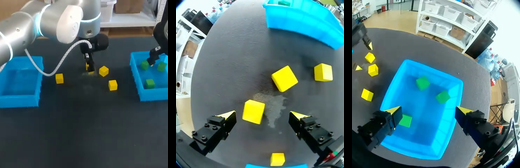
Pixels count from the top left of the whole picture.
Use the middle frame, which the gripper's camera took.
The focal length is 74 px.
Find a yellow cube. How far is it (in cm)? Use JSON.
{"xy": [253, 111], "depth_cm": 10.9}
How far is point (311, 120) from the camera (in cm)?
6.0
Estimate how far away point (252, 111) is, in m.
0.109
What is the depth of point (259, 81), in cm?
13.9
